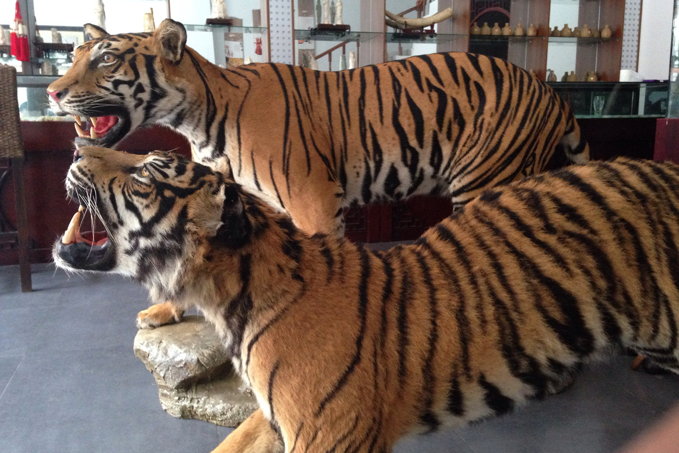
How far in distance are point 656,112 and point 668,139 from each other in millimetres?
2851

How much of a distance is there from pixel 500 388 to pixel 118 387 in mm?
1803

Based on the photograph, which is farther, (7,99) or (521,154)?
(7,99)

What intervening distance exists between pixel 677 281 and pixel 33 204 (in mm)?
4606

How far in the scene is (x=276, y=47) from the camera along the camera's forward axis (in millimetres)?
4824

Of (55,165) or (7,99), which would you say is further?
(55,165)

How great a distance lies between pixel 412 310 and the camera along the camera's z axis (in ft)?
4.82

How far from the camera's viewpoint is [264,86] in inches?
111

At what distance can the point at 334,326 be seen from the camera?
1.39 metres

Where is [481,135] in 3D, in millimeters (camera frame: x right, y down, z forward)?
(786, -503, 2975)

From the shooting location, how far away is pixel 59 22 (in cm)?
577

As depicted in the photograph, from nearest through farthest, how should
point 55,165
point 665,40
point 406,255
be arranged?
point 406,255, point 55,165, point 665,40

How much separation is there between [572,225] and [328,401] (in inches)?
32.8

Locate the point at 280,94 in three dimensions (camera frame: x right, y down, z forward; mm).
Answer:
(-313, -695, 2832)

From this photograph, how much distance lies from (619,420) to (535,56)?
527 centimetres

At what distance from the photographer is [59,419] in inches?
87.0

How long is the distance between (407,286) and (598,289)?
52cm

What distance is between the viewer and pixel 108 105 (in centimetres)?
252

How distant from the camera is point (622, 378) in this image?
257 cm

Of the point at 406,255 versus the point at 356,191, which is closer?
the point at 406,255

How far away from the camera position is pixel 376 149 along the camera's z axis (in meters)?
2.97

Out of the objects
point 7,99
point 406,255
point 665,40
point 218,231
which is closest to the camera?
point 218,231

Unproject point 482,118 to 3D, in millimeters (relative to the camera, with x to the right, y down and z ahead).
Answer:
(795, -599, 2979)
